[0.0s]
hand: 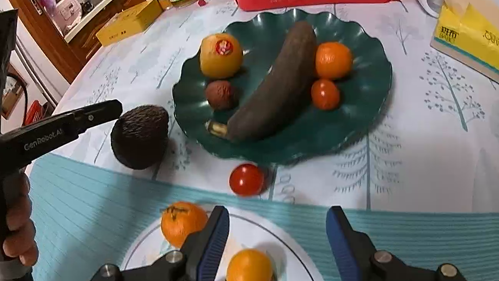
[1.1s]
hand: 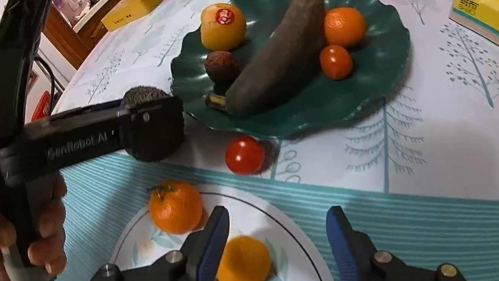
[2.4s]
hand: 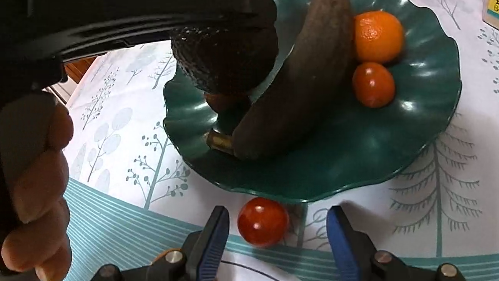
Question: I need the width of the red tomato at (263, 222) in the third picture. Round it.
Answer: About 3 centimetres.

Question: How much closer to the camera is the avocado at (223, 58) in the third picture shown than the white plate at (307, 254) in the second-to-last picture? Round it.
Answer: 4 centimetres.

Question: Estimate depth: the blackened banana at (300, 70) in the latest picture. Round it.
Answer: About 12 centimetres.

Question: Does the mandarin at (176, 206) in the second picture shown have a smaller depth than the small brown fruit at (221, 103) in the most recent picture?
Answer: Yes.

